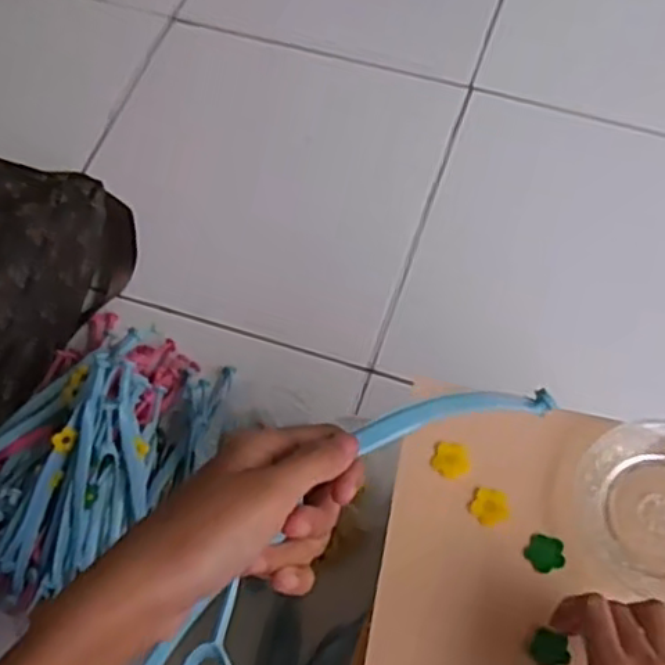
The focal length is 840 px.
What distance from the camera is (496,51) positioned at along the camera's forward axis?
1023 mm

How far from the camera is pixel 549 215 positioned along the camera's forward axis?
0.963m

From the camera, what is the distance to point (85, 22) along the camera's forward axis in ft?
4.370

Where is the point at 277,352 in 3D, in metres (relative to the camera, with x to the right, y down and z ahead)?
(-0.055, 0.020, 0.849)

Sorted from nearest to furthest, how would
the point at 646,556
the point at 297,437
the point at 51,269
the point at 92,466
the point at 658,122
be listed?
the point at 297,437 < the point at 646,556 < the point at 92,466 < the point at 51,269 < the point at 658,122

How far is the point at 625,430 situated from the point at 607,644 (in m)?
0.156

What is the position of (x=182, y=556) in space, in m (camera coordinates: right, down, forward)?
(-0.053, 0.080, 0.301)

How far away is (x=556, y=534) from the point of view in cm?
52.7

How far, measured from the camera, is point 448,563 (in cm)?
52.6

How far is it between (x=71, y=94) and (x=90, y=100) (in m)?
0.031

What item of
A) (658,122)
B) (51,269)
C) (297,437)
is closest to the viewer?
(297,437)

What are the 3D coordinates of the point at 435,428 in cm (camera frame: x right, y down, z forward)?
(6.8, 6.4, 55.9)

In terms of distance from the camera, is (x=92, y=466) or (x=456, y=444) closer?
(x=456, y=444)

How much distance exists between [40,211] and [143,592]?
56.1cm

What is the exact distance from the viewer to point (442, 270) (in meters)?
0.957

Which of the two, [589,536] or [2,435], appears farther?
[2,435]

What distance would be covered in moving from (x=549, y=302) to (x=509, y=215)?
110 millimetres

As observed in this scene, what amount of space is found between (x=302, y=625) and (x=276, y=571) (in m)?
0.414

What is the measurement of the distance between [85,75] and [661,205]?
908 millimetres

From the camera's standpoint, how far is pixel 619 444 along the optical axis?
53.7 centimetres

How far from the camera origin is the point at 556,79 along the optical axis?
1.000m

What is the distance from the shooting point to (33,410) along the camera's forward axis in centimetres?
76.4

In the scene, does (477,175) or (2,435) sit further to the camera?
(477,175)
